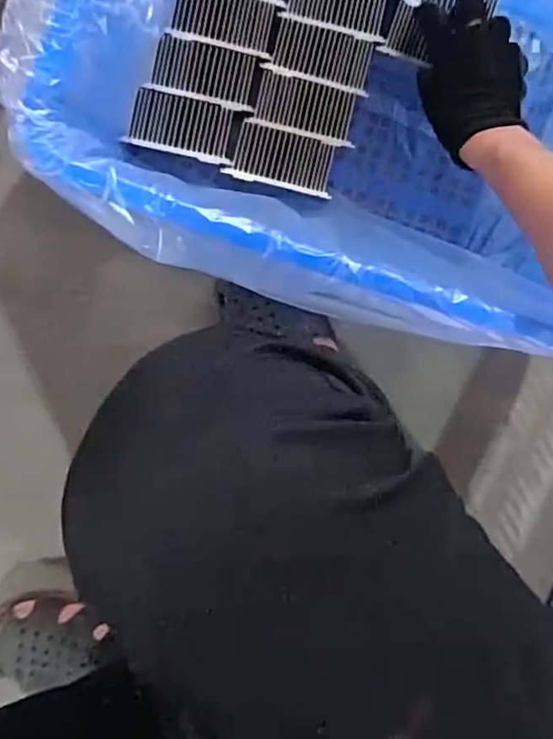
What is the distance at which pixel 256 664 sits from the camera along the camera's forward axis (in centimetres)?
26.8

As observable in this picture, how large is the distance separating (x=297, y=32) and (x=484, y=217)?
27.3 centimetres

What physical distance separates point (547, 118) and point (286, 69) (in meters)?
0.290

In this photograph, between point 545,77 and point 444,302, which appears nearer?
point 444,302

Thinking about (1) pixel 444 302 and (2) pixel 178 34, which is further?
(2) pixel 178 34

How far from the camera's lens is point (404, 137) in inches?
25.29

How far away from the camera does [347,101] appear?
0.584 meters

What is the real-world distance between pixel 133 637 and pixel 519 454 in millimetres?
613

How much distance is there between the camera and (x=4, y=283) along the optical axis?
2.156ft

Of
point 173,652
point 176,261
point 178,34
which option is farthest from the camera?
point 178,34

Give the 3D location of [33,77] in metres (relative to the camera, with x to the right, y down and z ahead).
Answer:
(-0.154, -0.185, 0.386)

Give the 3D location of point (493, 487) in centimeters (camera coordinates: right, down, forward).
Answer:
(25.7, 13.3, 77.7)

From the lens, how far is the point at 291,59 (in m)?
0.569

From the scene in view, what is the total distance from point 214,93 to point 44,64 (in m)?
0.219

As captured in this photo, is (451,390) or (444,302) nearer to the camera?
(444,302)

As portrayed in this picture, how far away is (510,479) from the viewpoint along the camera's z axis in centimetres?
77.8

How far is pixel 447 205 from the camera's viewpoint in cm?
67.2

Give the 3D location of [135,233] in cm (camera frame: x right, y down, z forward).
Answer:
(-9.6, -9.4, 43.1)

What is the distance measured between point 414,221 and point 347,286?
27.9cm

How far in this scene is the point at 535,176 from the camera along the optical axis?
1.432ft

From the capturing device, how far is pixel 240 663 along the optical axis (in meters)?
0.267

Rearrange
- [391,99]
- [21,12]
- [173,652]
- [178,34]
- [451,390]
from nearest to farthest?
1. [173,652]
2. [21,12]
3. [178,34]
4. [391,99]
5. [451,390]

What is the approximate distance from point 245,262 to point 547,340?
223 millimetres
